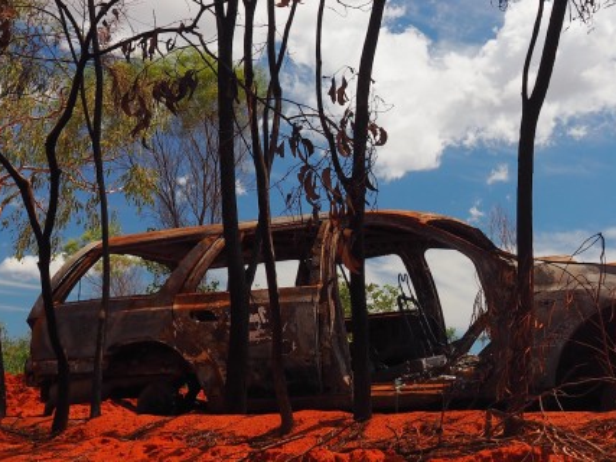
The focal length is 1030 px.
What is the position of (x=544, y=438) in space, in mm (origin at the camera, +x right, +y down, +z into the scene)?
(1174, 1027, 5067)

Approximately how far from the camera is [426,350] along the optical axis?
8.53 m

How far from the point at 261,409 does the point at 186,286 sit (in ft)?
3.53

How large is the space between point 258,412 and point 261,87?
53.3 feet

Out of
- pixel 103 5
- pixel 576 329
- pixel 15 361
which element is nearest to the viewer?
pixel 576 329

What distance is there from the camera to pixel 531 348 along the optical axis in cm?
527

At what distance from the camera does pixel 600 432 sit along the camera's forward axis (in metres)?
5.20

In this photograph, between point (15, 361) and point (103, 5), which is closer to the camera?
point (103, 5)

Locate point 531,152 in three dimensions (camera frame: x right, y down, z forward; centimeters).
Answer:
(121, -42, 551)

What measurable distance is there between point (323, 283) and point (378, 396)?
0.86 m

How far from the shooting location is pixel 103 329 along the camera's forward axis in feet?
24.8

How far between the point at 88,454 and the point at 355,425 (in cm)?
159

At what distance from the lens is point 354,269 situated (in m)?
6.12

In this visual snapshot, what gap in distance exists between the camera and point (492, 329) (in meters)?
5.81

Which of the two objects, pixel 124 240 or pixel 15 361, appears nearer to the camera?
pixel 124 240

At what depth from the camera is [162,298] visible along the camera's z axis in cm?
773

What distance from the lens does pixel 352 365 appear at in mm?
7368

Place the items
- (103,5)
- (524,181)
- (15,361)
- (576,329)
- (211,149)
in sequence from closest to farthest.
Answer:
(524,181)
(576,329)
(103,5)
(15,361)
(211,149)

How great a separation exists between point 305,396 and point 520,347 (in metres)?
2.20

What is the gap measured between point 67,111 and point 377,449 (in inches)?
142

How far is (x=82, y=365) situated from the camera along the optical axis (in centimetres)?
789

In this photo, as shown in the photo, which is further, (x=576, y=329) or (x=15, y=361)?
(x=15, y=361)

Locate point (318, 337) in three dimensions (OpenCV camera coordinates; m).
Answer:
(0.07, 0.73, 7.08)
